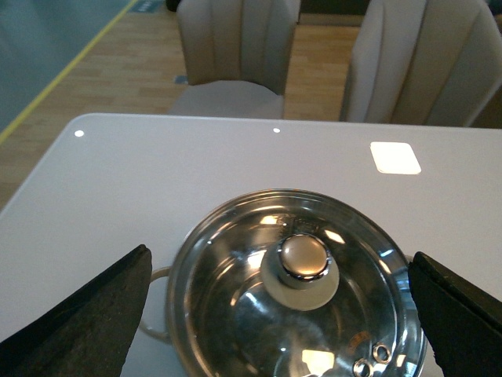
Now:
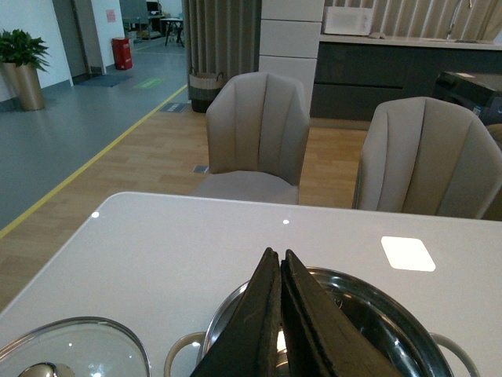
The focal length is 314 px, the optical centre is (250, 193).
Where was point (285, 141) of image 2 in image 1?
[269, 44]
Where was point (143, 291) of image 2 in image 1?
[120, 220]
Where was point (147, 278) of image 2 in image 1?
[123, 206]
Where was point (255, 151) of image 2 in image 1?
[236, 56]
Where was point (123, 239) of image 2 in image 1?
[94, 166]
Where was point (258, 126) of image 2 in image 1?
[238, 26]
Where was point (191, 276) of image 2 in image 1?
[168, 201]
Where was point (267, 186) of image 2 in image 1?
[251, 97]
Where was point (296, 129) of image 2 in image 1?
[280, 28]
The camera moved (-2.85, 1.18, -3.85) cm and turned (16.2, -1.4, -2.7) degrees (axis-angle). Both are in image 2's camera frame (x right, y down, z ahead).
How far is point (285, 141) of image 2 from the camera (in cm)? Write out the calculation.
In image 1: (269, 44)
Lens distortion: small
Without the rotation = (269, 44) rotated by (-16.2, 1.4, 2.7) degrees = (279, 143)
Parallax in x = 279 - 285 = -6 px, too small to triangulate
Depth ~ 143.4 cm
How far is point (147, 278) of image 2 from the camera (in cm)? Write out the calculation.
In image 1: (123, 206)
Lens distortion: small
Without the rotation = (123, 206) rotated by (-16.2, 1.4, 2.7) degrees = (123, 292)
Parallax in x = 123 - 147 = -24 px
Pixels from centre = 123 - 250 = -127 px
Depth = (focal length * move right - pixels from centre * move ahead) / parallax = (314 * (-2.85) - (-127) * (-3.85)) / (-24) = (-894.9 - 488.95) / (-24) = -1383.85 / (-24) = 57.7 cm
